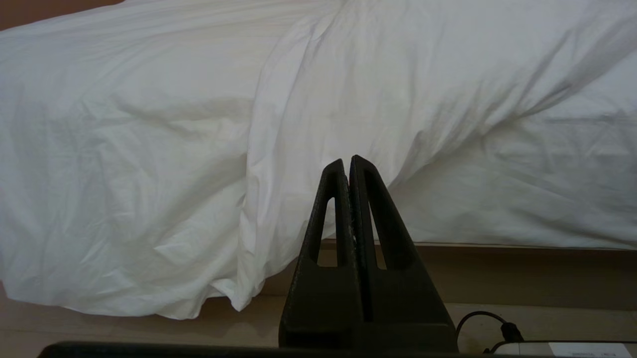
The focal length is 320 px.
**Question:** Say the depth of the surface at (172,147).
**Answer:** About 44.1 cm

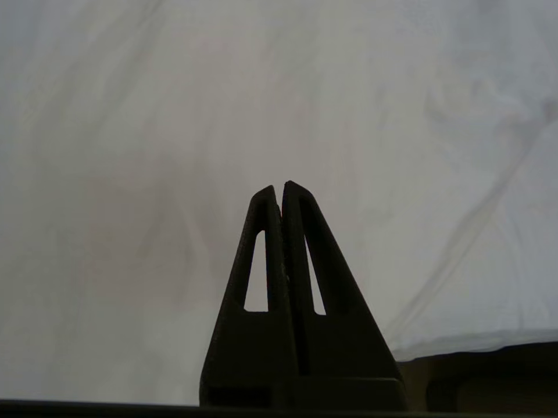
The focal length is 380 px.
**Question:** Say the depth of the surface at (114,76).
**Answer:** About 20.0 cm

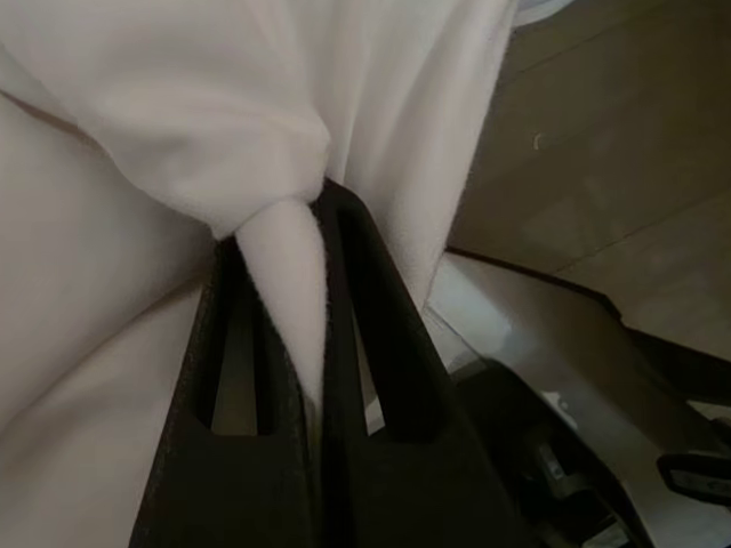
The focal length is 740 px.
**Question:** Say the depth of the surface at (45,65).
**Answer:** About 12.5 cm

